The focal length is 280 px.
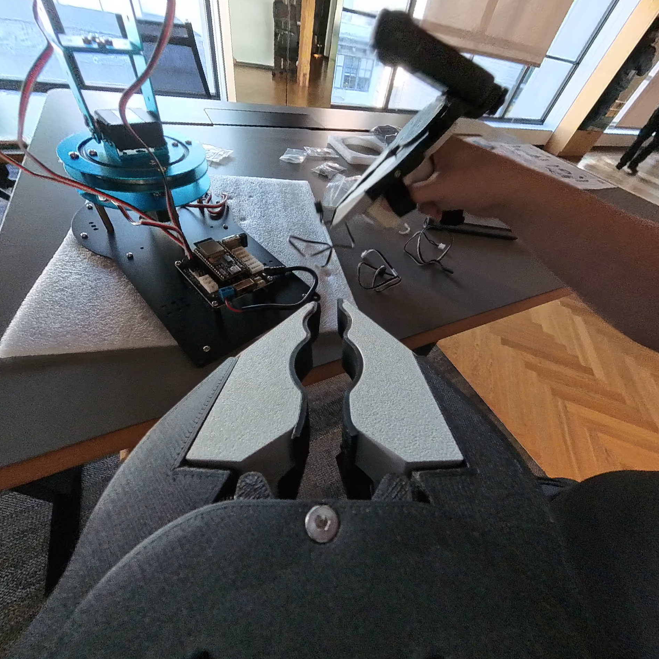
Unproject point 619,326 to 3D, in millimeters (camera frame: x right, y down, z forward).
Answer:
(257, -3, 246)

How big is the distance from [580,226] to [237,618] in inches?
12.65

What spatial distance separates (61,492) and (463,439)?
1364mm

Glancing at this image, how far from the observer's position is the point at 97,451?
0.603ft

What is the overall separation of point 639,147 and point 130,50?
298.33 inches

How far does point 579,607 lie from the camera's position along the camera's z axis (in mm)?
44

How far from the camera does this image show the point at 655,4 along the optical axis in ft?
12.304

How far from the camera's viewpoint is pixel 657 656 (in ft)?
0.513

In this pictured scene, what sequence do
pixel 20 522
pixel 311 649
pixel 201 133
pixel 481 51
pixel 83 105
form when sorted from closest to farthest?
pixel 311 649 < pixel 83 105 < pixel 201 133 < pixel 20 522 < pixel 481 51

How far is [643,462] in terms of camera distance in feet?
4.589

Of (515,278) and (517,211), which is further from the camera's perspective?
(515,278)

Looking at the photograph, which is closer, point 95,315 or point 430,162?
point 95,315

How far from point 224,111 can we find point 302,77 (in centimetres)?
284.0

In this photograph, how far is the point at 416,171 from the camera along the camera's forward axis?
0.919 ft

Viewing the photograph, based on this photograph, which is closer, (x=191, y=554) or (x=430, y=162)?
(x=191, y=554)

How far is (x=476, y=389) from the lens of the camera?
60.09 inches

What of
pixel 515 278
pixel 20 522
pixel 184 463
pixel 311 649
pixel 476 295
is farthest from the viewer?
pixel 20 522

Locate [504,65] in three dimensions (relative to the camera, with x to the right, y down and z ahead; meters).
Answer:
(2.563, -3.841, 4.049)

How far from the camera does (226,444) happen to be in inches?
2.69

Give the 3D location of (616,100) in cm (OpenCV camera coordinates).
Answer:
(476.1, -379.5, 459.5)

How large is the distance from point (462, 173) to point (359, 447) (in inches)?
11.61

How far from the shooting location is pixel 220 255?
0.250 metres

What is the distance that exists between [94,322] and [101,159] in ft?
0.467
